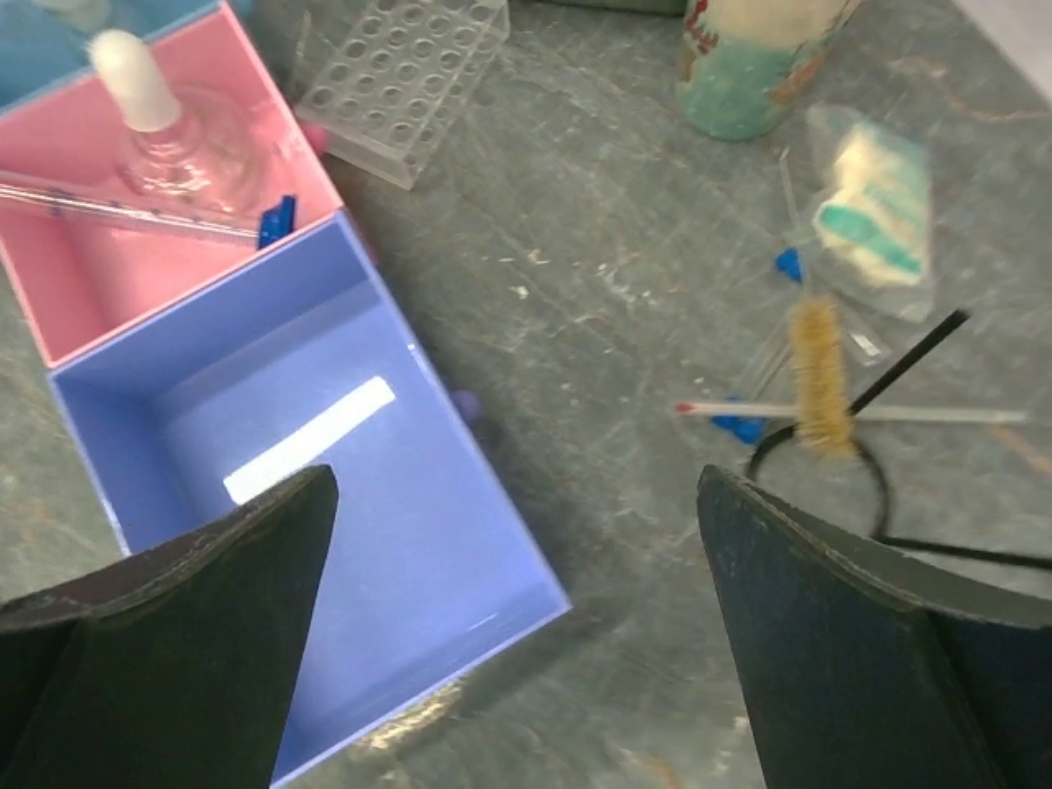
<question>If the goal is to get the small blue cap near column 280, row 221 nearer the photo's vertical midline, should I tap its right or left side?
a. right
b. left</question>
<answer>b.</answer>
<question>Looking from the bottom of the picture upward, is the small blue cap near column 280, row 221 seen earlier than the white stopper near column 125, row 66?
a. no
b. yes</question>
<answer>b.</answer>
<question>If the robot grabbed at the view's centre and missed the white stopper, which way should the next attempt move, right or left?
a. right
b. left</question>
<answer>b.</answer>
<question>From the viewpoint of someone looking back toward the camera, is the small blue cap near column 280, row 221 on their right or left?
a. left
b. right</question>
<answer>b.</answer>
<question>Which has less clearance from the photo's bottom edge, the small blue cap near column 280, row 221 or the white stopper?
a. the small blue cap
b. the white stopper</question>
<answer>a.</answer>
